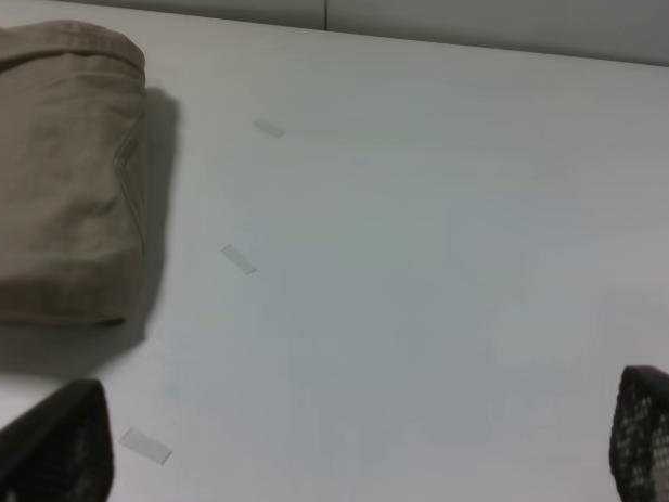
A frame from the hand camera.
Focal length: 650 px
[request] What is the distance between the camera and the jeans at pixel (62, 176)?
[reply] 41.3 centimetres
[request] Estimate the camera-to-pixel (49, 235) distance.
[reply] 37.3 centimetres
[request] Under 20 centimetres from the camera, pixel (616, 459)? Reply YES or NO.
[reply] YES
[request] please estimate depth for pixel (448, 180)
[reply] 52.8 centimetres
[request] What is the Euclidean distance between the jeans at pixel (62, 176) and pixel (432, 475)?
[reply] 28.7 centimetres
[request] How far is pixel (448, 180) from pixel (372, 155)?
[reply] 6.6 centimetres
